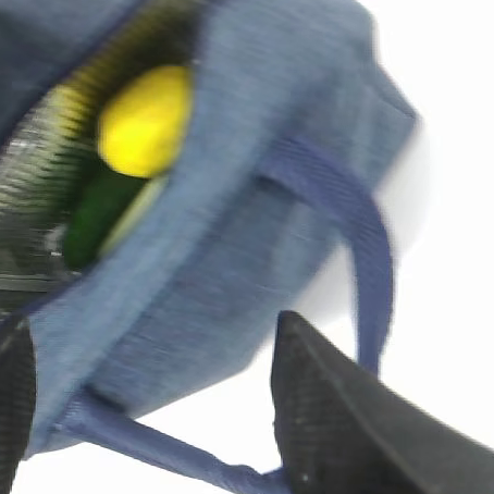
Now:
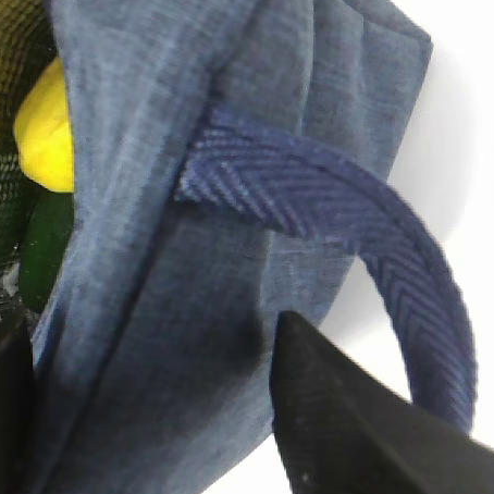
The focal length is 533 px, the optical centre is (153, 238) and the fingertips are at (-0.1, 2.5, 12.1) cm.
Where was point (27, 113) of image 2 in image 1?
[118, 110]
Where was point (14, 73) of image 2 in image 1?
[114, 78]
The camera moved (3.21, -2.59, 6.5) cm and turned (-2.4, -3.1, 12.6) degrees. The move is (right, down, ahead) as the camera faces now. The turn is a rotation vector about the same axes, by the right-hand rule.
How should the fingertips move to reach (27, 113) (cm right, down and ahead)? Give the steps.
Match in image 1: (118, 110)
Lens distortion: small
With the camera's turn undone = (118, 110) rotated by (2.4, 3.1, -12.6) degrees = (117, 94)
Disparity in x = 117 - 27 = 90 px
Pixels from centre = 117 - 153 = -36 px
Depth = (focal length · move right - pixels from centre · move ahead) / disparity = (533 · 3.21 - (-36) · 6.5) / 90 = (1710.93 - (-234)) / 90 = 1944.93 / 90 = 21.6 cm
Right of the camera = (x - centre x) · depth / focal length = (27 - 153) · 21.6 / 533 = -5.1 cm
Down from the camera = (y - centre y) · depth / focal length = (113 - 238) · 21.6 / 533 = -5.1 cm
Offset = (right, down, depth) - fingertips = (-5.1, -5.1, 21.6) - (-0.1, 2.5, 12.1) = (-5.0, -7.6, 9.5) cm
Is that point where the fingertips would close? no
